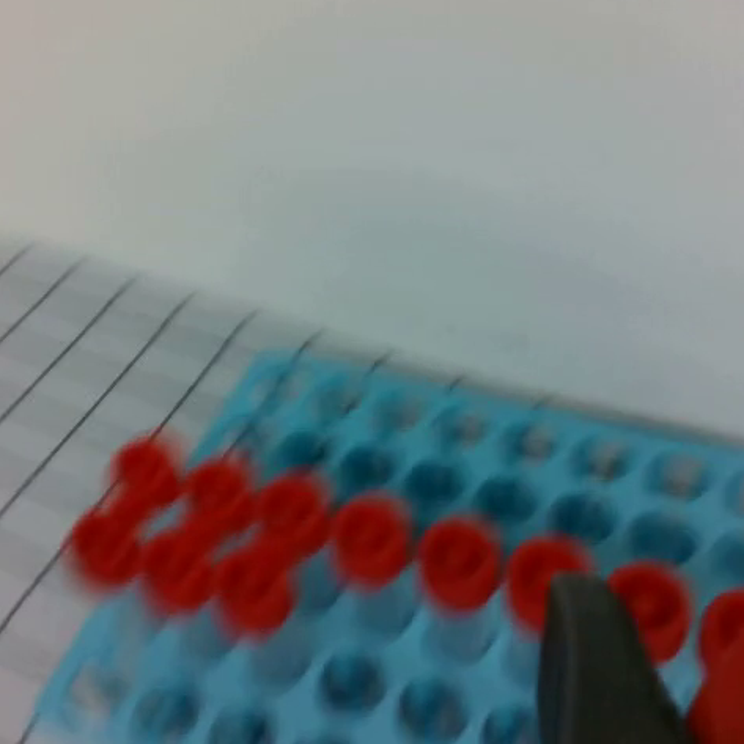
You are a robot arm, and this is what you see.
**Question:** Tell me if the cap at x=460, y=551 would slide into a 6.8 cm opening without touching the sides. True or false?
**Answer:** true

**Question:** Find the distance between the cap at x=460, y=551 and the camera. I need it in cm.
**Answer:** 36.0

